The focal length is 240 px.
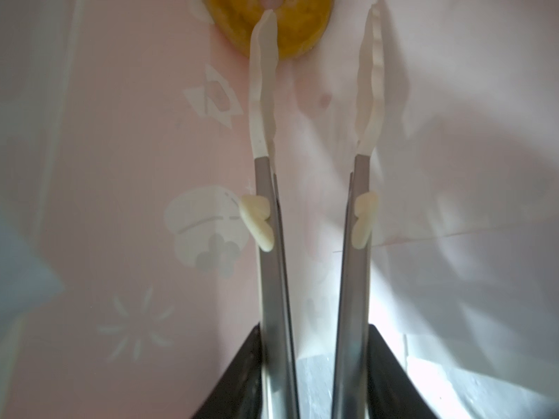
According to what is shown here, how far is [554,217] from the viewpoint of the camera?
0.100m

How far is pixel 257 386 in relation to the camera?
8.1cm

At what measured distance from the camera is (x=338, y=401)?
73mm

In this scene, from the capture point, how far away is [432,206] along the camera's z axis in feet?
0.456

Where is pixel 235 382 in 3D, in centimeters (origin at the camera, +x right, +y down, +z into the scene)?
(-1.1, 4.4, 6.8)

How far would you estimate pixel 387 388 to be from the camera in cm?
6.2

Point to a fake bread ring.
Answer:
[299, 35]

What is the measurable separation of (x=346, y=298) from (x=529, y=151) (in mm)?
127

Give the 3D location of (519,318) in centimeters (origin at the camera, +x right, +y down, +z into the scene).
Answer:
(12.8, 5.5, 11.0)

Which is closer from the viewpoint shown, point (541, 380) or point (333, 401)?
point (333, 401)

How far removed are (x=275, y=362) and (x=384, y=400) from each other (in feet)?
0.108

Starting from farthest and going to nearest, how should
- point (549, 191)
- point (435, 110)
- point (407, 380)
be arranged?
point (435, 110), point (549, 191), point (407, 380)

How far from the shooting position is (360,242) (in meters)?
0.084

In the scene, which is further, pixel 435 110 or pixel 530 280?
pixel 435 110

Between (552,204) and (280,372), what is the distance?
0.149 metres

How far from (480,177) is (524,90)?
0.048 m

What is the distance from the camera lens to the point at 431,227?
0.140m

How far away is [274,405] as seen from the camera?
0.073 meters
